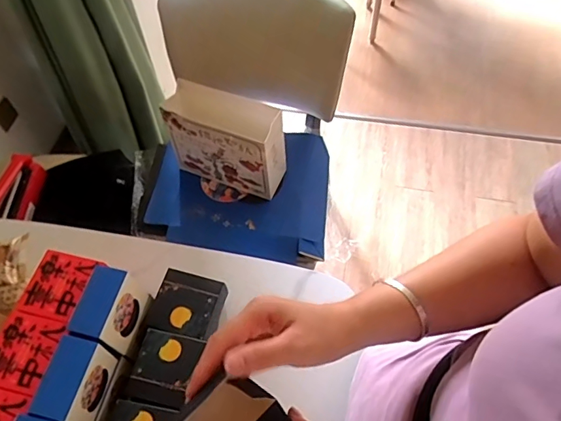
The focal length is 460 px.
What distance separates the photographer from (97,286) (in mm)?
557

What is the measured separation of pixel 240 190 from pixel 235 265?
1.315 ft

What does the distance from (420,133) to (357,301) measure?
145.8 centimetres

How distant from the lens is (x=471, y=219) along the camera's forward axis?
5.208 feet

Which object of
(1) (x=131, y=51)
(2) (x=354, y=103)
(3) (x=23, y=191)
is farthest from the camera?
(2) (x=354, y=103)

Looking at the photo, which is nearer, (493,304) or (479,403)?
(479,403)

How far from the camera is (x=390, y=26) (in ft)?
6.654

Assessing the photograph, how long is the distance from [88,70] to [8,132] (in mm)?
421

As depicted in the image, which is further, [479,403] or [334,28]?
[334,28]

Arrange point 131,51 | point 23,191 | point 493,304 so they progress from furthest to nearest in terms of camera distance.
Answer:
1. point 131,51
2. point 23,191
3. point 493,304

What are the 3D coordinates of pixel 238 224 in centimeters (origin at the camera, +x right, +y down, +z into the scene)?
(-9.7, 3.3, 106.3)

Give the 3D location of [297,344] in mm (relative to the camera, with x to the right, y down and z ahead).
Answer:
(13, 100, 345)

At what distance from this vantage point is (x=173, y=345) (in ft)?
1.935

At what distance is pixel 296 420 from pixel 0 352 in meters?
0.379

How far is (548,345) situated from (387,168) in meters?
1.450

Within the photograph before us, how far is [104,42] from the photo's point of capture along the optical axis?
1.302m

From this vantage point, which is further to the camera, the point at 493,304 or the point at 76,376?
the point at 76,376

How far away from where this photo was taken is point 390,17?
2.046 metres

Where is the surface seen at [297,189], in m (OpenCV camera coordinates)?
(0.041, -0.052, 1.126)

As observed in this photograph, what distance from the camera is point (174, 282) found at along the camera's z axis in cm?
63.9

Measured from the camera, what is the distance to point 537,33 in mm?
1801

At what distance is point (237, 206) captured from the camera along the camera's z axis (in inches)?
43.02

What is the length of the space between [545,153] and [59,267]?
1.637m
